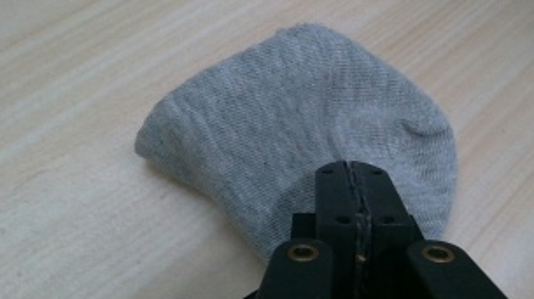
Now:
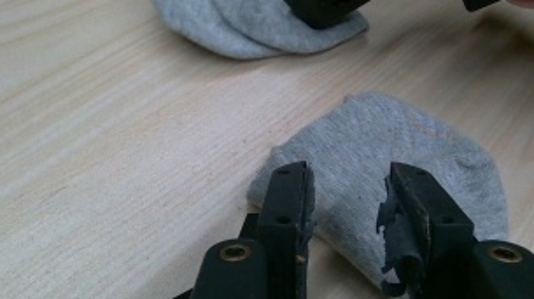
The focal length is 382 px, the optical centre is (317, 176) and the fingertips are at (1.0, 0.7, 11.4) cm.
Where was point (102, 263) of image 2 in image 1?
[84, 266]
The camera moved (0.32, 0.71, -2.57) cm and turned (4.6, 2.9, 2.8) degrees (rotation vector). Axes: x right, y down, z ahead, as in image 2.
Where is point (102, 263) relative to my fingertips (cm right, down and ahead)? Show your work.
Same point in image 1: (84, 266)
Lens distortion: small
With the camera's turn undone = (84, 266) rotated by (-4.6, -2.9, -2.8) degrees = (56, 315)
Disparity in y = 315 - 263 = 52 px
Pixels from centre = 315 - 176 = 139 px
Depth = (focal length * move down - pixels from centre * move ahead) / disparity = (382 * 0.71 - 139 * (-2.57)) / 52 = (271.22 - (-357.23)) / 52 = 628.45 / 52 = 12.1 cm
Right of the camera = (x - centre x) * depth / focal length = (102 - 317) * 12.1 / 382 = -6.8 cm
Down from the camera = (y - centre y) * depth / focal length = (263 - 176) * 12.1 / 382 = 2.8 cm
Offset = (right, down, depth) - fingertips = (-6.8, 2.8, 12.1) - (1.0, 0.7, 11.4) = (-7.8, 2.1, 0.7) cm
Between the fingers? no
